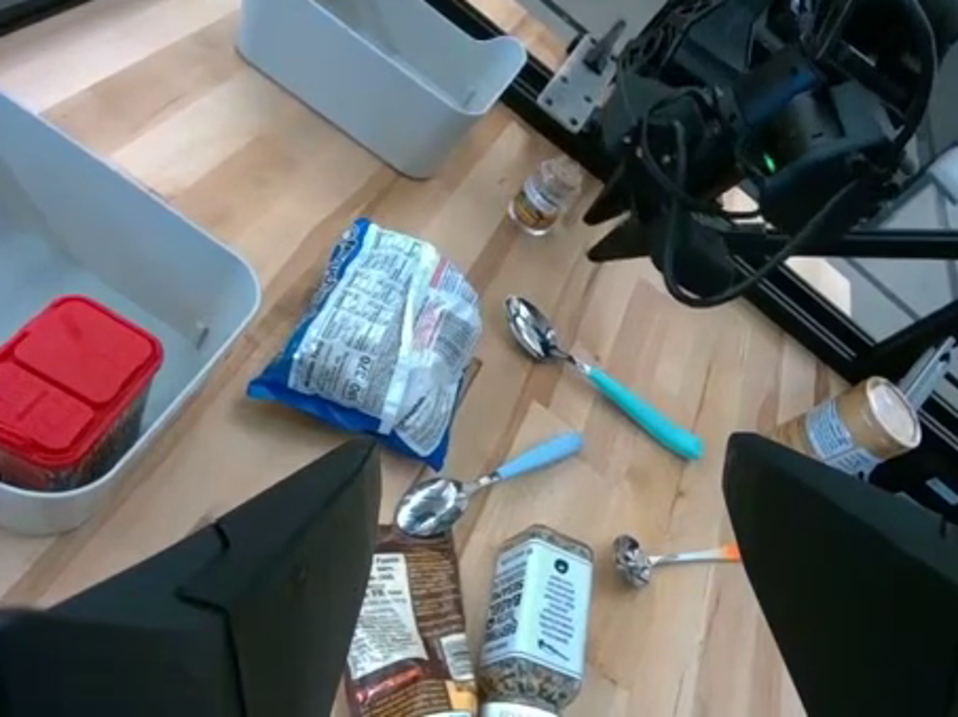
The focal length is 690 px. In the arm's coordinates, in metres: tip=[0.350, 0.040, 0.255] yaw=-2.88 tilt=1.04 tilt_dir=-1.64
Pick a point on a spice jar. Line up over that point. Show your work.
Spice jar: at (531, 677)
Where the gripper would land: (219, 687)
Gap right in the picture ≈ 0.140 m
Gap up in the picture ≈ 0.009 m
Picture right, in the arm's axes = (cos(yaw), sin(yaw)) = (cos(-2.88), sin(-2.88)) = (-0.966, -0.259)
Picture up, in the arm's axes = (-sin(yaw), cos(yaw)) = (0.259, -0.966)
Move = gap right · picture right + gap up · picture up = 0.140 · (-0.966, -0.259) + 0.009 · (0.259, -0.966) = (-0.133, -0.045) m
Goal = tip + move = (0.350, 0.040) + (-0.133, -0.045) = (0.217, -0.005) m
Length of the move = √((-0.133)² + (-0.045)²) = 0.140 m
Lined up already (within 0.02 m)? 0.140 ≥ 0.02, so no
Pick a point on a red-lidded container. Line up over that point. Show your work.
Red-lidded container: at (47, 402)
Where the gripper would land: (219, 687)
Gap right in the picture ≈ -0.095 m
Gap up in the picture ≈ 0.076 m
Picture right, in the arm's axes = (cos(yaw), sin(yaw)) = (cos(-2.88), sin(-2.88)) = (-0.966, -0.259)
Picture up, in the arm's axes = (-sin(yaw), cos(yaw)) = (0.259, -0.966)
Move = gap right · picture right + gap up · picture up = -0.095 · (-0.966, -0.259) + 0.076 · (0.259, -0.966) = (0.111, -0.049) m
Goal = tip + move = (0.350, 0.040) + (0.111, -0.049) = (0.461, -0.009) m
Length of the move = √(0.111² + (-0.049)²) = 0.121 m
Lined up already (within 0.02 m)? 0.121 ≥ 0.02, so no
